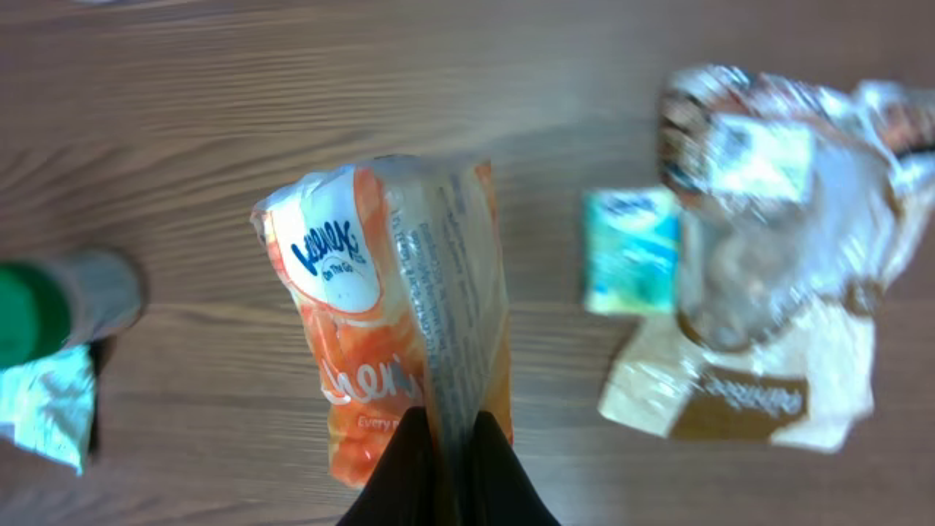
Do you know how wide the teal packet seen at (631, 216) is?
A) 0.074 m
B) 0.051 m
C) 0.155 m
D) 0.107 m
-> B
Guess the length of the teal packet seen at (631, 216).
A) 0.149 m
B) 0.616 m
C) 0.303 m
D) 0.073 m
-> D
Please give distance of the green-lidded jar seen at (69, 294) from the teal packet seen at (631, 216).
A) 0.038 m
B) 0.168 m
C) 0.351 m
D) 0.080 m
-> C
